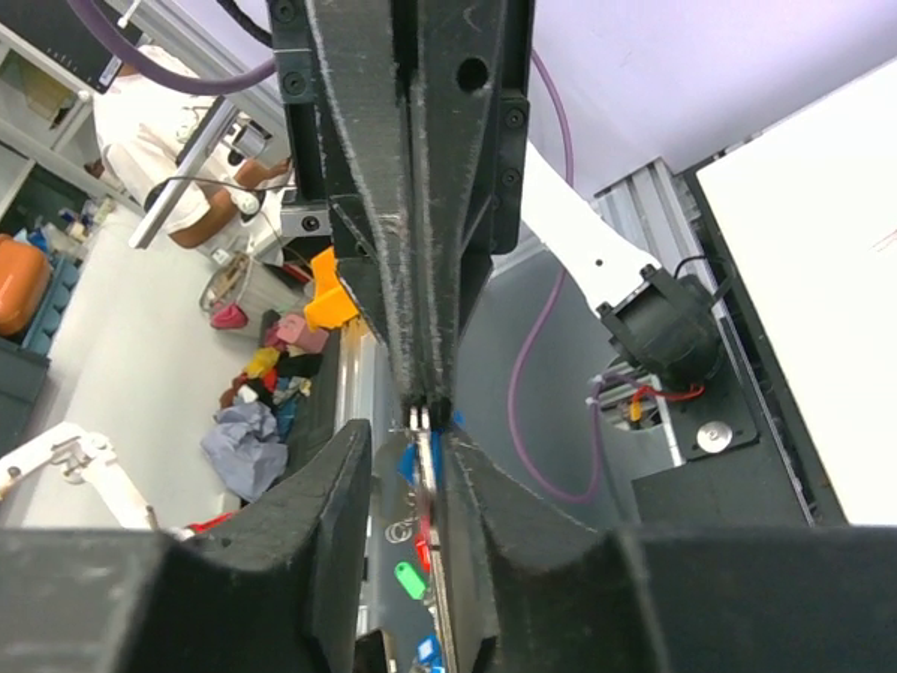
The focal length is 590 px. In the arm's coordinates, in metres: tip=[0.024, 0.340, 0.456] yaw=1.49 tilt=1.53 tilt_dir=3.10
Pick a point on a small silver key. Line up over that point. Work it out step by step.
Small silver key: pixel (420, 411)
Going straight down, the gripper lands at: (835, 669)
Offset right in the picture: about 0.014 m (measured parallel to the ground, though from here the point appears left of the landing spot)
Offset up in the picture: about -0.005 m (measured parallel to the ground, though from here the point appears above the landing spot)
Picture right, in the arm's axes = (cos(yaw), sin(yaw)) = (cos(1.49), sin(1.49)) = (0.081, 0.997)
Picture up, in the arm's axes = (-sin(yaw), cos(yaw)) = (-0.997, 0.081)
Move = offset right * picture right + offset up * picture up = 0.014 * (0.081, 0.997) + (-0.005) * (-0.997, 0.081) = (0.006, 0.014) m
Goal = tip + move = (0.024, 0.340) + (0.006, 0.014) = (0.030, 0.354) m
Distance to move = sqrt(0.006^2 + 0.014^2) = 0.015 m
Lined up before the move (within 0.02 m)? 0.015 < 0.02, so yes
